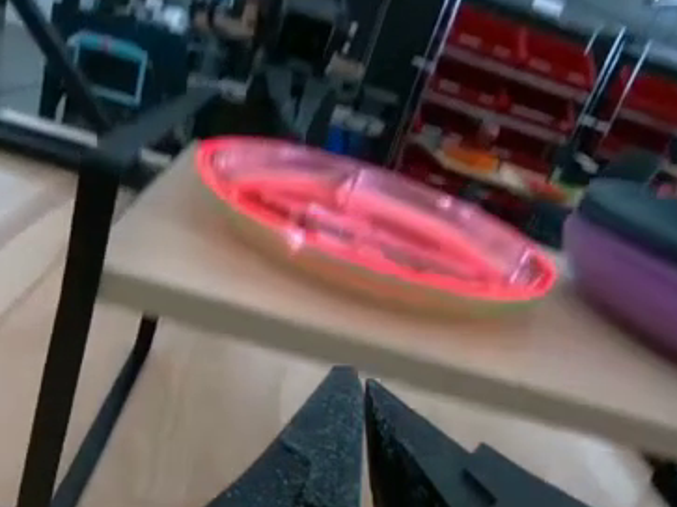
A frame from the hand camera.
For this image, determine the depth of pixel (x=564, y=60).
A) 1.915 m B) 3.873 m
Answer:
B
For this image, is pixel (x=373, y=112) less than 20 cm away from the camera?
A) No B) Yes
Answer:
A
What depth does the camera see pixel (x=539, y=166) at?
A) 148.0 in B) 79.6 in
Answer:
A
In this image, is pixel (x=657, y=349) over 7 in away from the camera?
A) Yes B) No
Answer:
A
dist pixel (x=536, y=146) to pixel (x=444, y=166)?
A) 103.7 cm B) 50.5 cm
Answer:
A
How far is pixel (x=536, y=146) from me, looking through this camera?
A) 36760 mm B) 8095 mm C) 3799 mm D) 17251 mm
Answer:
C
